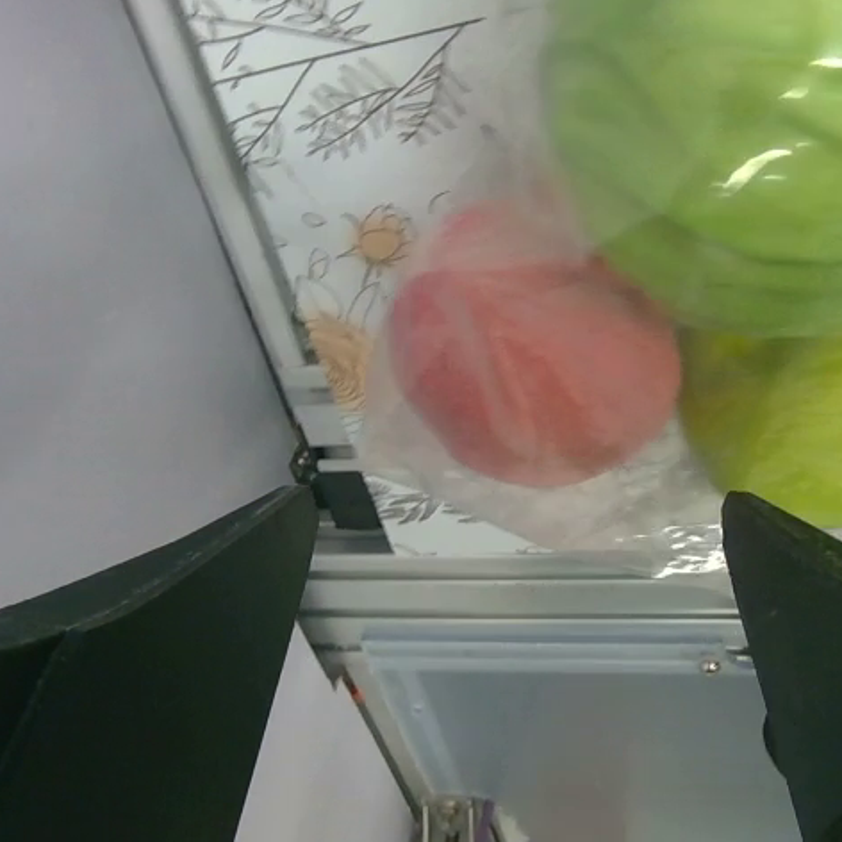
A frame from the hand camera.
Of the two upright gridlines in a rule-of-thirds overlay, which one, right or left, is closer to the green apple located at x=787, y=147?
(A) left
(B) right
(B) right
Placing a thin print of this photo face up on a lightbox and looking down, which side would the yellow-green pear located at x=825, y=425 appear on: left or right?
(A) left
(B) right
(B) right
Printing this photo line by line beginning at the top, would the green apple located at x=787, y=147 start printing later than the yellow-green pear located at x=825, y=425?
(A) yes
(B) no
(B) no
